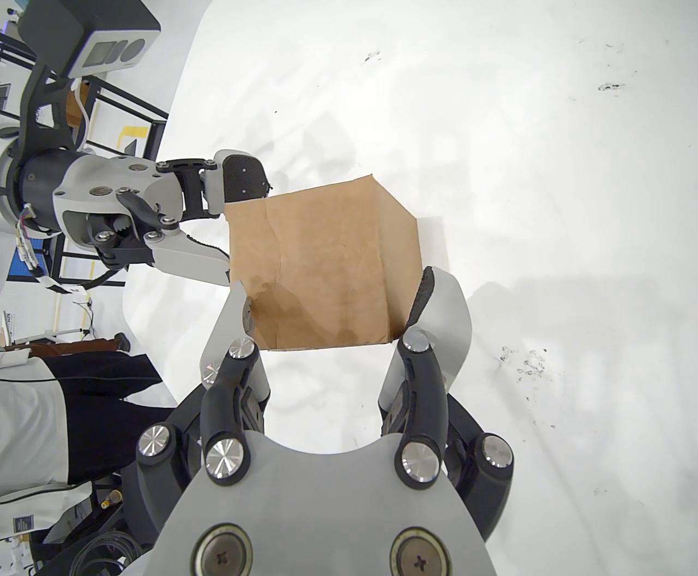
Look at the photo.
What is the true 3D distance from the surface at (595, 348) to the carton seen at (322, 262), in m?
Estimated: 0.156 m.
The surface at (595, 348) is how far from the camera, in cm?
The camera is 13.1 cm from the surface at (595, 348).
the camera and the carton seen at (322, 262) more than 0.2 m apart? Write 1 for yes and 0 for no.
0
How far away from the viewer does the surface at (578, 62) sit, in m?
0.137 m or so.
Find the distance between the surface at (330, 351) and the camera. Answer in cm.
Around 23.0 cm.
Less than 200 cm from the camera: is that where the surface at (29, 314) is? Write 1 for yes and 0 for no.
0
